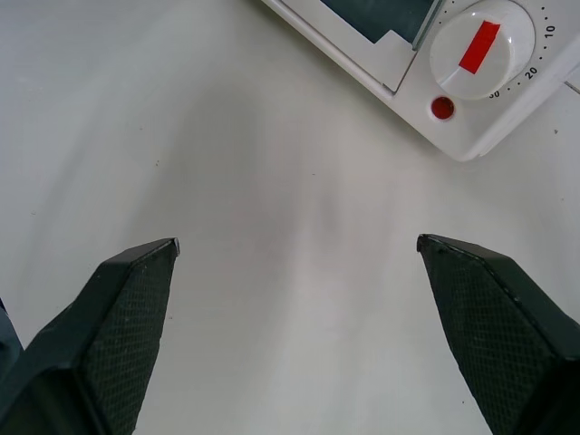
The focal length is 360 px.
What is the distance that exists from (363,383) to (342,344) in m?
0.020

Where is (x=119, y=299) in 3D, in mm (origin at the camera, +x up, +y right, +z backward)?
(-15, -31, -66)

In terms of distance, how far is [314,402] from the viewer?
16.3cm

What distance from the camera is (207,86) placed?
24.3cm

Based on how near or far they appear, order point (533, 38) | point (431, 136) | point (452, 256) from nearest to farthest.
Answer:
point (452, 256) → point (533, 38) → point (431, 136)

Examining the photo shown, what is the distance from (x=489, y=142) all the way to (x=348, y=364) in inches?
5.29

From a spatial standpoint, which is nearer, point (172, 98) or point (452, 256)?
point (452, 256)

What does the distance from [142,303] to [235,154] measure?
0.160 metres

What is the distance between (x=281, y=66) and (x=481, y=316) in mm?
224

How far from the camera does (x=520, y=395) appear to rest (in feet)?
0.200

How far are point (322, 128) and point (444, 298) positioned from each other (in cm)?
16.9

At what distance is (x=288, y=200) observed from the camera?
214mm

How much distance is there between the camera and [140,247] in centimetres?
8.7

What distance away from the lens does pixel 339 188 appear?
0.219 meters

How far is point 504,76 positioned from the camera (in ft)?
0.490

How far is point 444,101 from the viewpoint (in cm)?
18.6

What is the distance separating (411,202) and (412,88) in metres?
0.066

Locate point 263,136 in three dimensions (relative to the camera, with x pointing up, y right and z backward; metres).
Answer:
(0.053, -0.015, -0.232)

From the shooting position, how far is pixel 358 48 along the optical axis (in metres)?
0.205

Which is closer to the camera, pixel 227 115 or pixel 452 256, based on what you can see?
pixel 452 256

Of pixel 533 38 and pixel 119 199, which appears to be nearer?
pixel 533 38

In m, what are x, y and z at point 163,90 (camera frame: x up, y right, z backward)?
(0.086, -0.083, -0.240)

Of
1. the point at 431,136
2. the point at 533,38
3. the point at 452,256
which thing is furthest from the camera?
the point at 431,136
